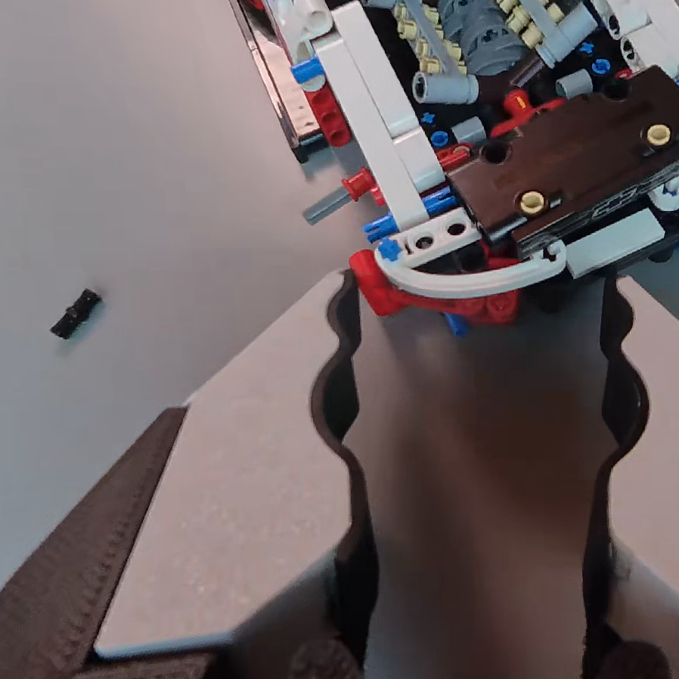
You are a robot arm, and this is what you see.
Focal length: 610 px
Of the two, the surface at <215, 630> and the surface at <13, 367>, the farther is the surface at <13, 367>.
The distance from the camera to the surface at <532, 60> is 0.151 m.
The surface at <646, 21> lies at roughly 0.138 m from the camera.
Of the two, the surface at <213, 609> and the surface at <3, 468>, the one nearest the camera is the surface at <213, 609>.
From the surface at <646, 21> to the surface at <13, 367> it is 0.204 m.
Looking through the camera, the surface at <530, 77> is about 0.152 m away.
Measured point to point, the surface at <215, 630> and the surface at <530, 77> are 0.145 m apart.
The surface at <3, 468> and the surface at <213, 609> are 0.148 m apart.
